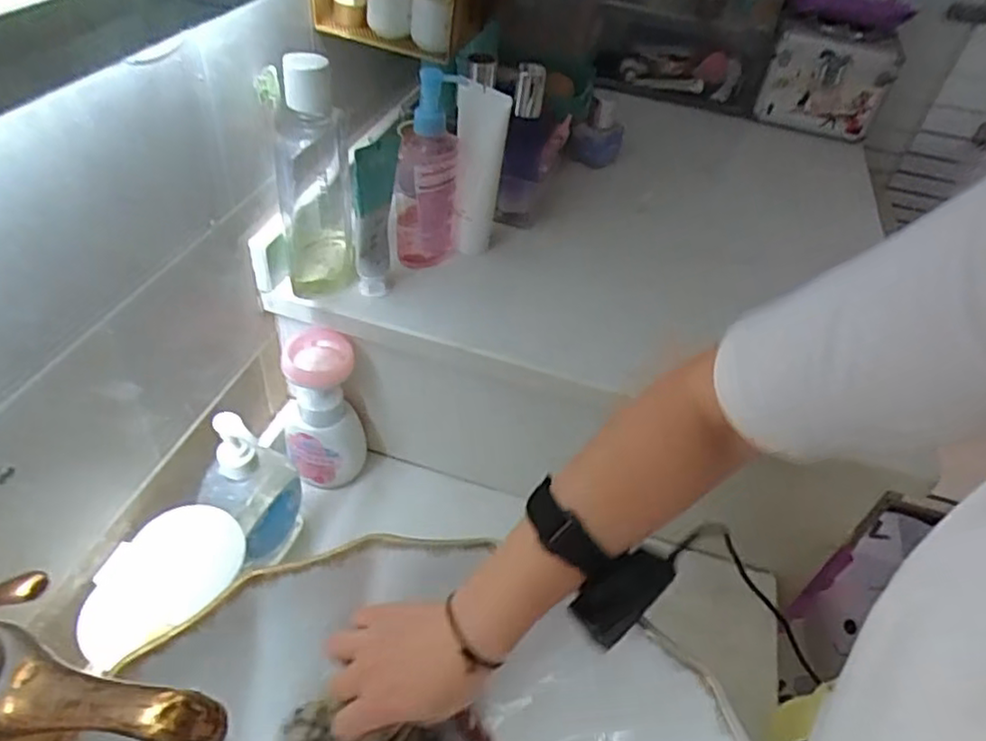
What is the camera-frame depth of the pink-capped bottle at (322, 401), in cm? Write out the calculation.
Edges: (310, 328), (332, 489)
Actual size across the view ≈ 16.4 cm
Size in pixels = √((332 - 310)² + (489 - 328)²) = 162 px
Focal length ≈ 670 px
Depth = focal length · actual size / size in pixels = 670 · 16.4 / 162 = 67.8 cm
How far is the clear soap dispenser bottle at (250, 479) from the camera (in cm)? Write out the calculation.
Edges: (212, 417), (298, 531)
Actual size across the view ≈ 12.7 cm
Size in pixels = √((298 - 212)² + (531 - 417)²) = 143 px
Depth = focal length · actual size / size in pixels = 670 · 12.7 / 143 = 59.5 cm
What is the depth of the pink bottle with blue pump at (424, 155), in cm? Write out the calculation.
Edges: (433, 66), (419, 268)
Actual size across the view ≈ 18.5 cm
Size in pixels = √((433 - 419)² + (268 - 66)²) = 202 px
Depth = focal length · actual size / size in pixels = 670 · 18.5 / 202 = 61.4 cm
